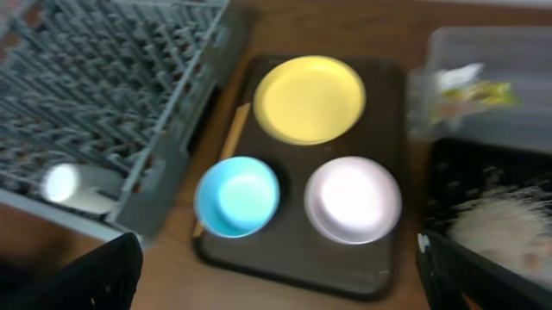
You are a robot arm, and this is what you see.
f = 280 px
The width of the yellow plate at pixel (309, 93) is 19.1cm.
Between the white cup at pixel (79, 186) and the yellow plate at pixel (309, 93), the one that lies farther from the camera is the yellow plate.
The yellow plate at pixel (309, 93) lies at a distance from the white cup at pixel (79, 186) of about 39.0cm.
